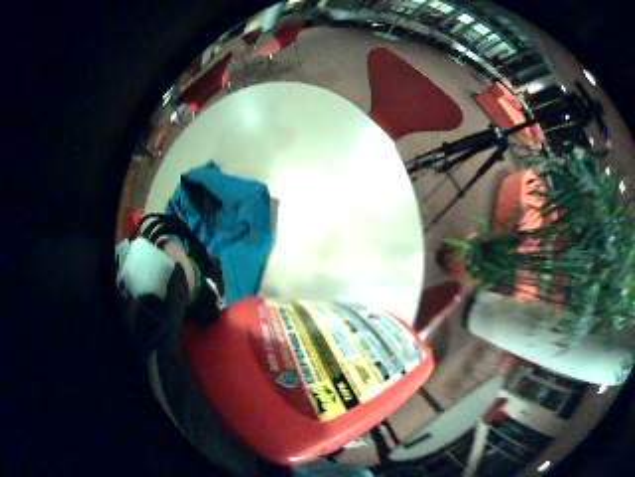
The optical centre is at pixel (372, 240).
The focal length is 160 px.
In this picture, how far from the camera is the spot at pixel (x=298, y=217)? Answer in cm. 26.9 cm
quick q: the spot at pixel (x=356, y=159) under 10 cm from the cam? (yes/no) no
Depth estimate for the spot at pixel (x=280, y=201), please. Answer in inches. 10.3 in
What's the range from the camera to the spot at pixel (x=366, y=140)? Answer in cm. 29.7 cm
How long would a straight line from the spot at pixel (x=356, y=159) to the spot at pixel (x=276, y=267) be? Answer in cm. 25.1 cm
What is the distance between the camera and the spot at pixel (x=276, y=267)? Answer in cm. 25.7 cm
